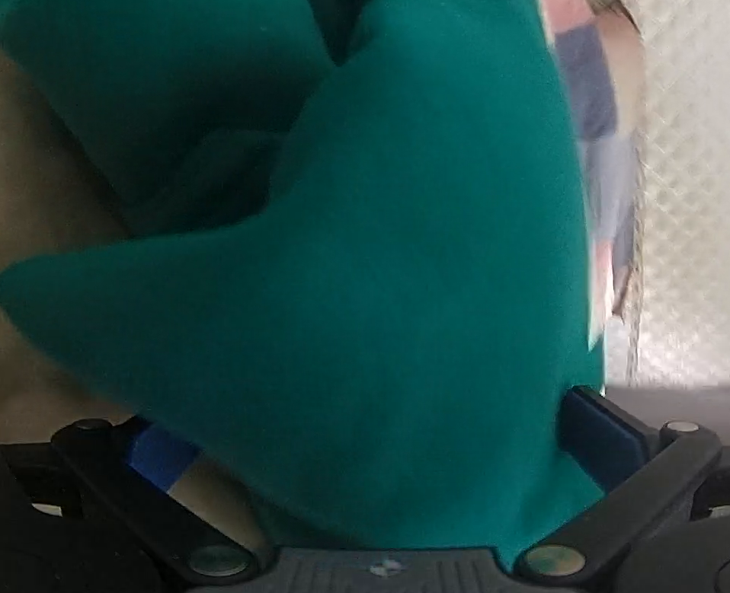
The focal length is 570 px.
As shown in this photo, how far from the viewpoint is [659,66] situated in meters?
0.931

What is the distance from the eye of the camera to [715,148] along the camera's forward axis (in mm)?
995

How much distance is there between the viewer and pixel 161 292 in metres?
0.088

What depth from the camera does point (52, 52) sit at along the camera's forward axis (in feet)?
0.305

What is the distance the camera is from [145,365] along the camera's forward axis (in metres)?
0.089

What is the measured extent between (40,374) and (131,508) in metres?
0.057

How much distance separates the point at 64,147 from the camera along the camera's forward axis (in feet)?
0.366

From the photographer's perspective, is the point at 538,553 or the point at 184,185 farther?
the point at 184,185

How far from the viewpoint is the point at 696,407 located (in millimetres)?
1448

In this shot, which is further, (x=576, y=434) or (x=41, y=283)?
(x=576, y=434)

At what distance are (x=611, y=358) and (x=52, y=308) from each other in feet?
4.927

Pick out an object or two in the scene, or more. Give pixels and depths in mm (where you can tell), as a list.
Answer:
- cream quilted headboard [708,123]: 968 mm
- large green garment [328,206]

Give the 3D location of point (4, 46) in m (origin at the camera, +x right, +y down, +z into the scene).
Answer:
(-0.074, -0.049, 0.091)

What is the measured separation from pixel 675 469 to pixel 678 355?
147.9 cm

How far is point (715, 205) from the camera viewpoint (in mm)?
1065

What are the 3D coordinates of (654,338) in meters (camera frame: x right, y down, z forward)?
(0.732, 0.115, 1.325)

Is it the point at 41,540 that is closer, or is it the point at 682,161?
the point at 41,540

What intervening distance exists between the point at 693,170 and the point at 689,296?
0.333 metres
